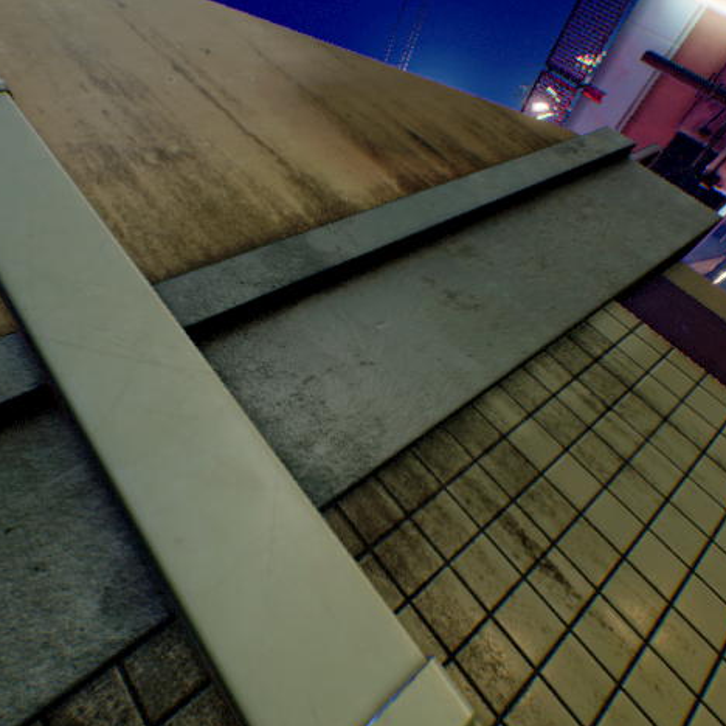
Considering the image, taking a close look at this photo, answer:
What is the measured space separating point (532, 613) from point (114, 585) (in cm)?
94

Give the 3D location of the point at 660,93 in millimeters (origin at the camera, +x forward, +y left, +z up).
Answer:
(12186, -6994, 6426)

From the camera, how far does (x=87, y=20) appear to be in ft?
7.88

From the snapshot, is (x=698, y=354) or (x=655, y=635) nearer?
(x=655, y=635)

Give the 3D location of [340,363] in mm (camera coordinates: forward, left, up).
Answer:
(1471, 72, 2)

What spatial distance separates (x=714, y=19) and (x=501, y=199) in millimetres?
12999

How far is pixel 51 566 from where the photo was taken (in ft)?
3.18

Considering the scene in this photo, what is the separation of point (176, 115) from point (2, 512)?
1.79 m

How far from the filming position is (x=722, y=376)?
269 centimetres

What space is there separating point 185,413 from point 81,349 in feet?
0.90

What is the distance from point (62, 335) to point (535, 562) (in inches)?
49.4

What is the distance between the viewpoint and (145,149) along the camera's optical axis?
1894 mm

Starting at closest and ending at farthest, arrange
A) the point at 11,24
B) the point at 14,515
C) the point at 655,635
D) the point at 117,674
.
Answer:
the point at 117,674, the point at 14,515, the point at 655,635, the point at 11,24

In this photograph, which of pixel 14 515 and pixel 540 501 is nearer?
pixel 14 515

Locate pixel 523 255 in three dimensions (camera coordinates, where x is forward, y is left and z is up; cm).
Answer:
(205, -64, 44)

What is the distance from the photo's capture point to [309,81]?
259 cm

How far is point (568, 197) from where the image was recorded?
243cm

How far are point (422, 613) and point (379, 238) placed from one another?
3.85 ft

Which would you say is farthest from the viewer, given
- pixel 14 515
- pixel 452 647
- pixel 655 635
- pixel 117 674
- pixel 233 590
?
pixel 655 635

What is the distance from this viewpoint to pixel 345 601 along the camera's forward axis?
888 mm

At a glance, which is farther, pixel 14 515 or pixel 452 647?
pixel 452 647

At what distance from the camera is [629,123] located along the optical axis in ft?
42.3

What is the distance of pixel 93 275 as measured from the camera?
1153 millimetres
